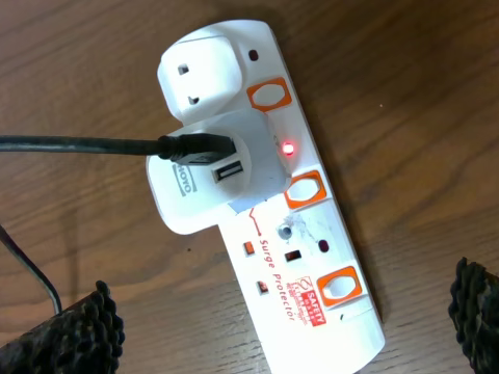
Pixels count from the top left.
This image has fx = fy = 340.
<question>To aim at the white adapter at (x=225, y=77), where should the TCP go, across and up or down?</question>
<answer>Left 2.6 cm, up 4.9 cm</answer>
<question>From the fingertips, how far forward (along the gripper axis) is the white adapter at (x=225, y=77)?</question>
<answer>11.6 cm</answer>
